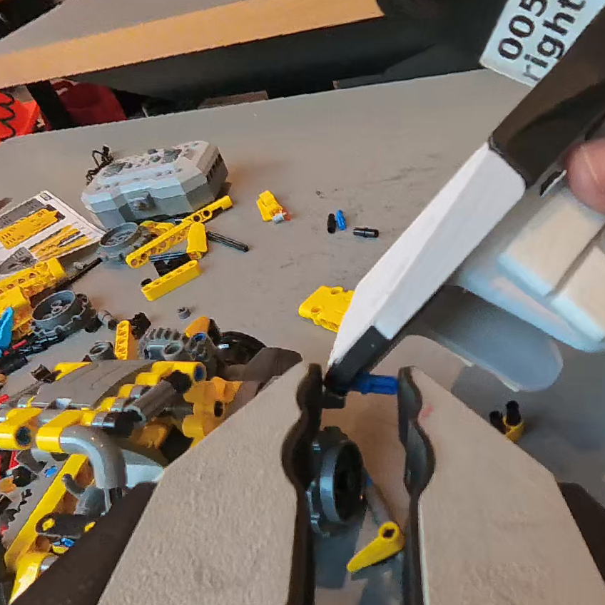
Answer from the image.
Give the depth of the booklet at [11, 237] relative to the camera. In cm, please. 55.3 centimetres
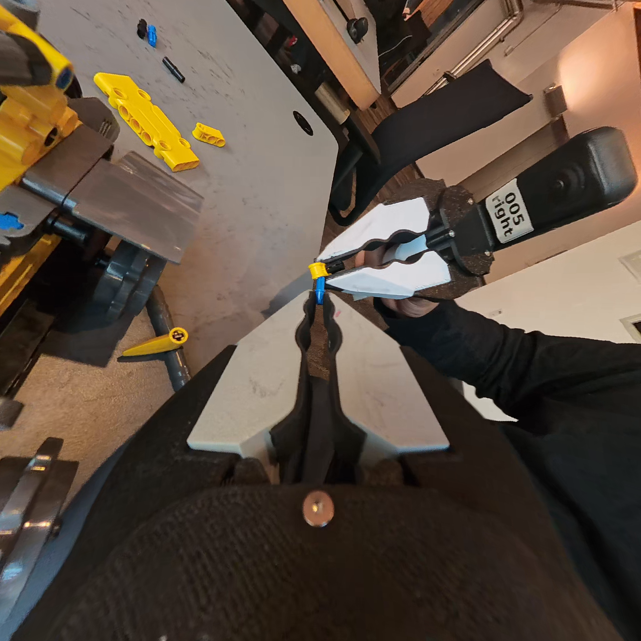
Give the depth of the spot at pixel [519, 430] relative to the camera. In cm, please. 30.4 centimetres
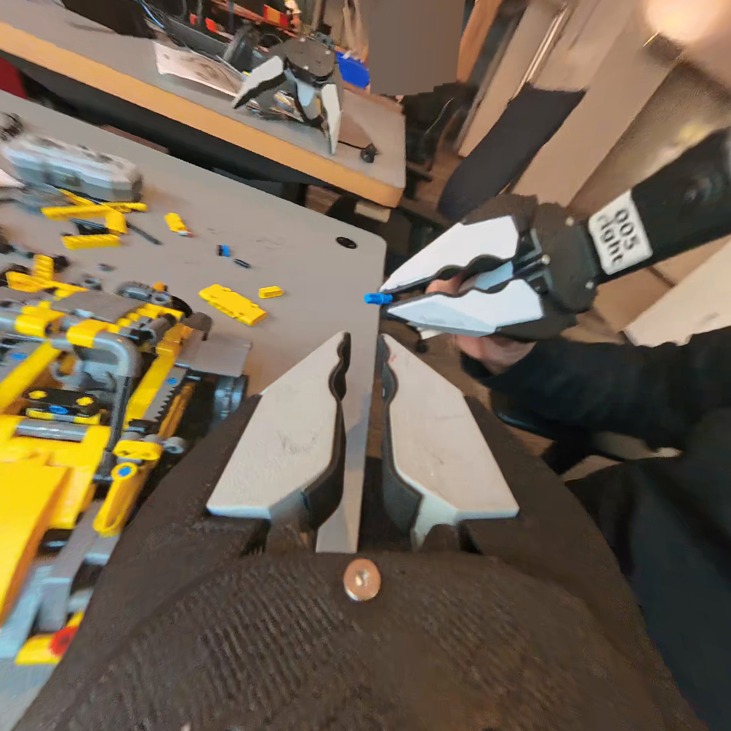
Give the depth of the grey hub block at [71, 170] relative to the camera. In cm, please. 30.9 centimetres
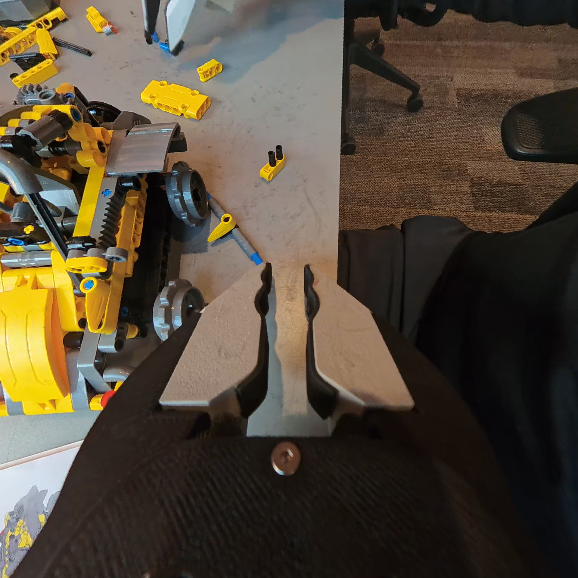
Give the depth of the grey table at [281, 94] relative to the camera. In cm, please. 21.6 centimetres
